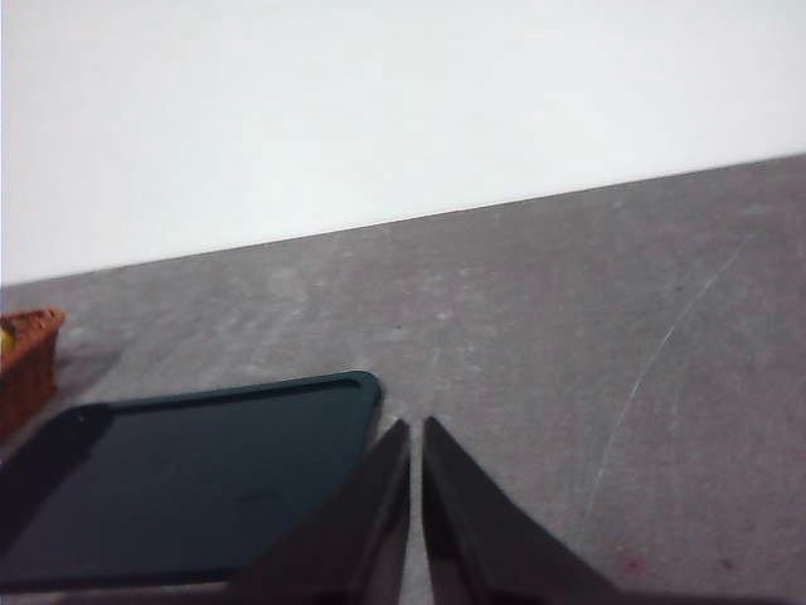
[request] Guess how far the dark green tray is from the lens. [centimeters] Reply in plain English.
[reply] Approximately 34.4 centimeters.
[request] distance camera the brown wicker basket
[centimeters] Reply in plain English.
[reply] Around 45.6 centimeters.
